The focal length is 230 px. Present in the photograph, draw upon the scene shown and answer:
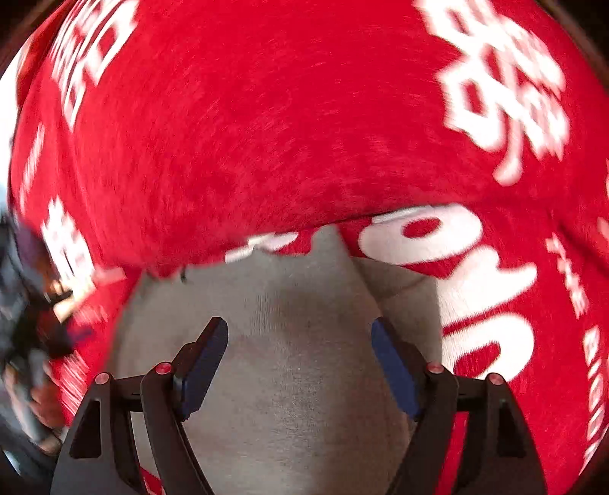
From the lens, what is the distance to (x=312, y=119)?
0.461 feet

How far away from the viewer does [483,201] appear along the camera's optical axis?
173 millimetres

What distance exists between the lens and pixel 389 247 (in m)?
0.20

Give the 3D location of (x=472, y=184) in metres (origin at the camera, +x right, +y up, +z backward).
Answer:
(0.149, 0.063, -0.154)

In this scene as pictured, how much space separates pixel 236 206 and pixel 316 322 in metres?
0.12

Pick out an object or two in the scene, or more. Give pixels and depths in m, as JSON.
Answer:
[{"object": "red blanket", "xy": [267, 133], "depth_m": 0.153}]

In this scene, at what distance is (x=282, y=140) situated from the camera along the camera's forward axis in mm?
155

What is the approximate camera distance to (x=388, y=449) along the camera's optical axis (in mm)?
97

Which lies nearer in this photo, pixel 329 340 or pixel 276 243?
pixel 329 340

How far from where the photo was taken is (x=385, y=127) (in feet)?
0.44

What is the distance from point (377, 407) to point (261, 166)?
0.19 metres

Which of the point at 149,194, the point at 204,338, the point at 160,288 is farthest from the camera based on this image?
the point at 160,288

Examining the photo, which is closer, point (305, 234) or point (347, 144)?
point (347, 144)

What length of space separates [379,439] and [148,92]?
1.023 ft

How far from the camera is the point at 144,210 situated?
224 millimetres

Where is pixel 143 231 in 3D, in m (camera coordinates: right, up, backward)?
(-0.200, 0.035, -0.252)

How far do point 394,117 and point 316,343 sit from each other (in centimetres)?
17.2

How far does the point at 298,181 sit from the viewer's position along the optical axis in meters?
0.18
